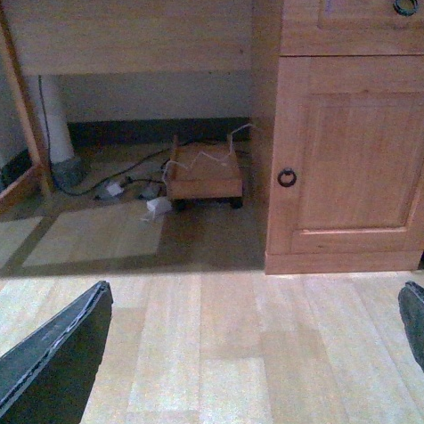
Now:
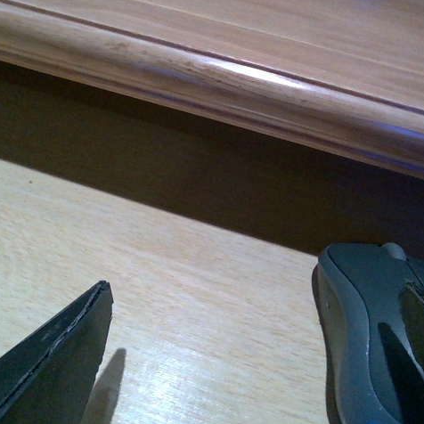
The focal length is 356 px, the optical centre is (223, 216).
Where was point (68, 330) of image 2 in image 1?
on the gripper
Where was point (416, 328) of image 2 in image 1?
on the gripper
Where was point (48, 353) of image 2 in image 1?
on the gripper
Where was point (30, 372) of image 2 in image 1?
on the gripper
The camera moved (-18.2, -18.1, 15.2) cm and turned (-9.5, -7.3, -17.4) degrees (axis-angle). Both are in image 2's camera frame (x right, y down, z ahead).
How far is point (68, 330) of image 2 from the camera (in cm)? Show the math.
Same point in image 1: it moves with the camera, so can't triangulate
Estimated depth ≈ 7.8 cm
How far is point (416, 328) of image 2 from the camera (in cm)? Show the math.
Same point in image 1: it moves with the camera, so can't triangulate
Estimated depth ≈ 9.3 cm
